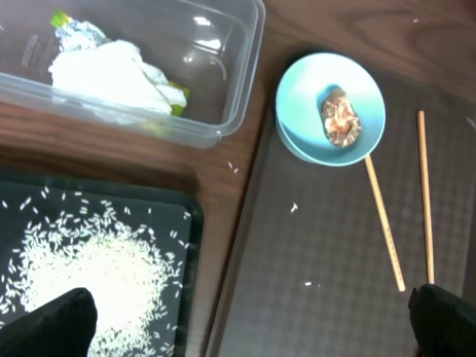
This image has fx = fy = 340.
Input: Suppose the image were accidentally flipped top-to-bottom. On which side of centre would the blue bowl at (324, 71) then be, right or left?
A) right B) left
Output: A)
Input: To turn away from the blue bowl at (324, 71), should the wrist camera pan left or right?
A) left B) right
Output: A)
